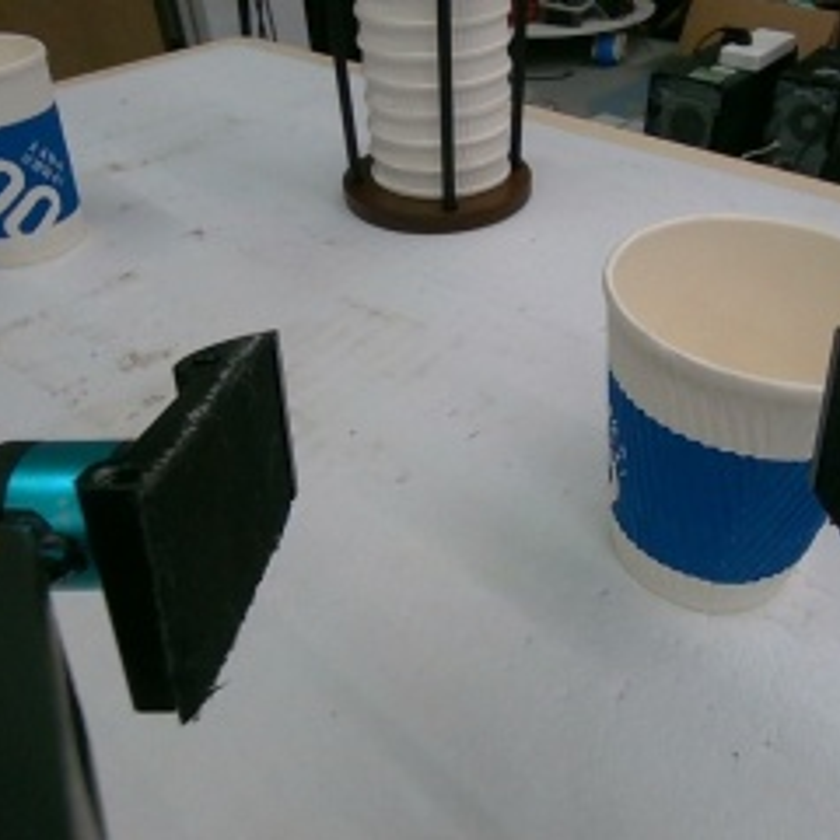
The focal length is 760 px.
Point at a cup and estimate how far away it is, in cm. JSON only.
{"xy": [736, 288], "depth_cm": 21.8}
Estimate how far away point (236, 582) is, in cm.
8.8
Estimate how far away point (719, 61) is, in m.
1.57
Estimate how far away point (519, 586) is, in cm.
22.6
